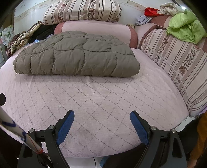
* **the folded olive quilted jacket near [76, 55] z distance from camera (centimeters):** 21
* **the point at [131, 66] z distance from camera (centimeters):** 25
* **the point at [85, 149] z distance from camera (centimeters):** 13
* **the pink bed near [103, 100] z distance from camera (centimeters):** 21
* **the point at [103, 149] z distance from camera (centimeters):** 14
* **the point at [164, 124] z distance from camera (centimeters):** 18
